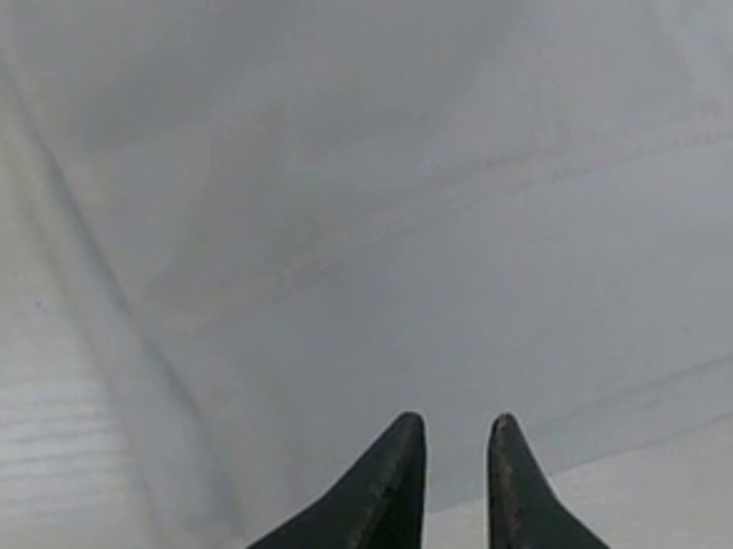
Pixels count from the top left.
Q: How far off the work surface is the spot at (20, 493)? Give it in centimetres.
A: Roughly 0.0 centimeters.
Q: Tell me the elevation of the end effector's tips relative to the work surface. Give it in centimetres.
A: Roughly 10.2 centimeters.
